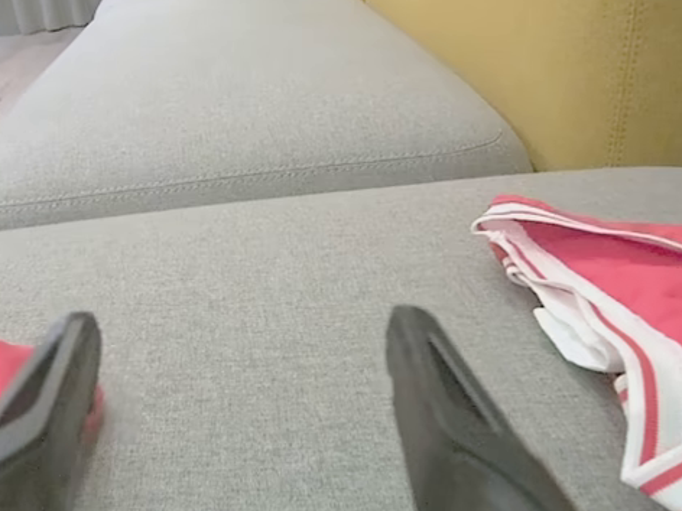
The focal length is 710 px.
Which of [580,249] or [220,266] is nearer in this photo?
[580,249]

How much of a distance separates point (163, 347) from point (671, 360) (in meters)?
0.184

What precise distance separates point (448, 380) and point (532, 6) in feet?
2.196

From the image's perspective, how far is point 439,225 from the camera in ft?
1.315

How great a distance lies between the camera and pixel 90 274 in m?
0.355

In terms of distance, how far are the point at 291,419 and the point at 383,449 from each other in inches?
1.36

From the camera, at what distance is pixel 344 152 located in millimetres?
623

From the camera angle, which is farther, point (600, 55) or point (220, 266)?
point (600, 55)

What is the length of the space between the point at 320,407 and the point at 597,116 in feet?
1.502

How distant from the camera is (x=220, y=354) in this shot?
286mm

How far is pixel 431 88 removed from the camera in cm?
72.7

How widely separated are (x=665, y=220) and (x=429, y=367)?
35.3cm

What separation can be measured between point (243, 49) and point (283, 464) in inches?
28.70

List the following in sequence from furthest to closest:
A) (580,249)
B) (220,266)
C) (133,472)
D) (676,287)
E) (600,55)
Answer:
(600,55)
(220,266)
(580,249)
(676,287)
(133,472)

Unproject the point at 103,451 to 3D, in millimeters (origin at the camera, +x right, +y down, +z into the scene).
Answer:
(-82, 68, 237)

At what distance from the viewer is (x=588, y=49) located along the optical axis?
615 millimetres

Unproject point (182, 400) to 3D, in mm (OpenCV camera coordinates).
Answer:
(-59, 55, 261)

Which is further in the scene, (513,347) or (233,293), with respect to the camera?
(233,293)

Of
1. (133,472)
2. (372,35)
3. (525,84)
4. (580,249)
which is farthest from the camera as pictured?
(372,35)

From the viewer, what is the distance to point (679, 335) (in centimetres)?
24.8

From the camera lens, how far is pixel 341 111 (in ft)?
2.202

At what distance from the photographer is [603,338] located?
0.252 m

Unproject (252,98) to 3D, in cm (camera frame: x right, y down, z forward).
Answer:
(-8.7, -15.3, 69.4)
